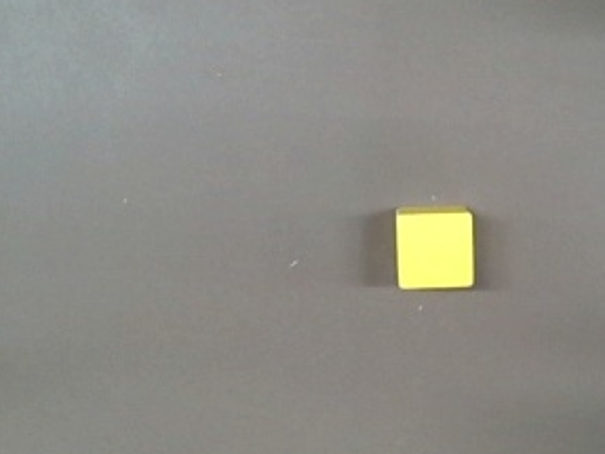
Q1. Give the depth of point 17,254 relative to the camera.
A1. About 0.616 m

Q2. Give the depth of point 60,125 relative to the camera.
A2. About 0.600 m

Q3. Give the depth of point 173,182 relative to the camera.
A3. About 0.595 m

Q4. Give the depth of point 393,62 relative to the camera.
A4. About 0.566 m

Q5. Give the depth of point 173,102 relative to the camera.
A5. About 0.588 m

